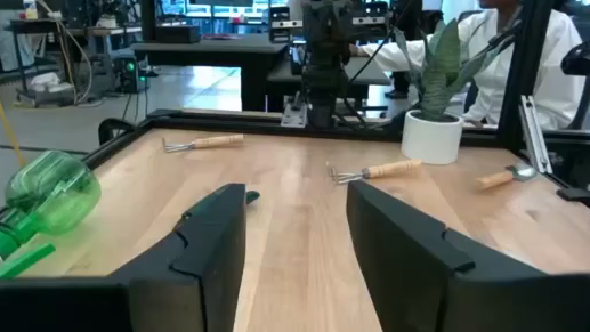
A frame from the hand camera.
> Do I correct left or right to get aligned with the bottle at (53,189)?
left
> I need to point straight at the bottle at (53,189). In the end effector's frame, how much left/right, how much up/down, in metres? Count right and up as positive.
(-0.235, -0.141)
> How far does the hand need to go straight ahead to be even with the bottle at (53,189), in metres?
0.255
